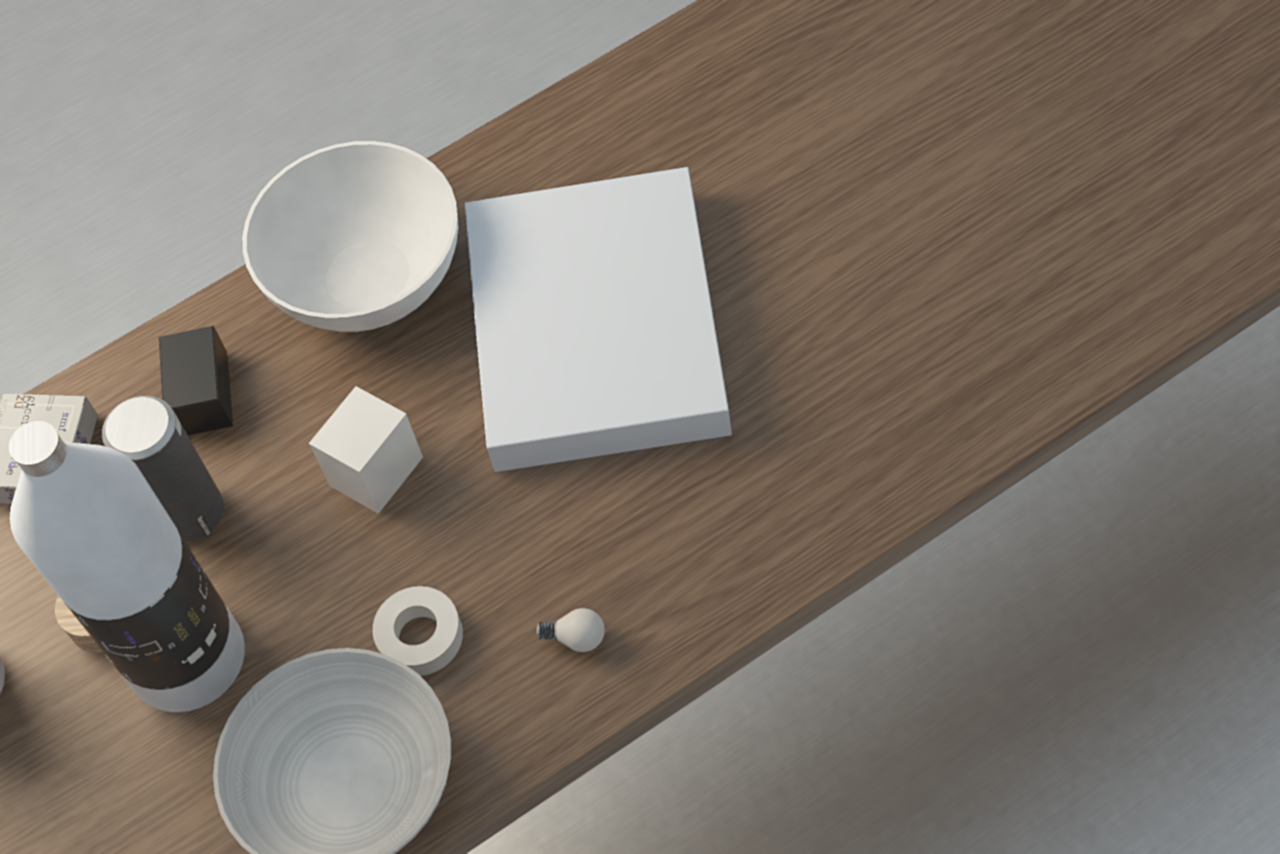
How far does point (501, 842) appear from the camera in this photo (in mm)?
2073

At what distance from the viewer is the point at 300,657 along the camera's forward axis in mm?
1427

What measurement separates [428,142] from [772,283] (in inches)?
41.54

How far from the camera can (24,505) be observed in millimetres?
1256

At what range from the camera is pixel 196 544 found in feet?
5.044

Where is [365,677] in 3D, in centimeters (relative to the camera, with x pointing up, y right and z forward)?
(-17.8, -19.5, 143.7)

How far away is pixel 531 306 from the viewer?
1.572 metres

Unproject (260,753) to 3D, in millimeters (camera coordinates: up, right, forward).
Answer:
(-230, -267, 1425)

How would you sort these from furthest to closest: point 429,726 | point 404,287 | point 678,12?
1. point 678,12
2. point 404,287
3. point 429,726

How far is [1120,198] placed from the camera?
5.286 feet

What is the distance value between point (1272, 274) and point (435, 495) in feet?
2.180

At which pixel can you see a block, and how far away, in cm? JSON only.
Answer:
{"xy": [196, 379], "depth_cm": 156.5}

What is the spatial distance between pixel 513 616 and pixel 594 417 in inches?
6.33

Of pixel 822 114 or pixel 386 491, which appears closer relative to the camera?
pixel 386 491

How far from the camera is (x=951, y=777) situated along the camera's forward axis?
205.8 cm

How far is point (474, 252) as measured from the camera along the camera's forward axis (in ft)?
5.265

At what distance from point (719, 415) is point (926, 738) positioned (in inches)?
27.59

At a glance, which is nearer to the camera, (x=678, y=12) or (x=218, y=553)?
(x=218, y=553)
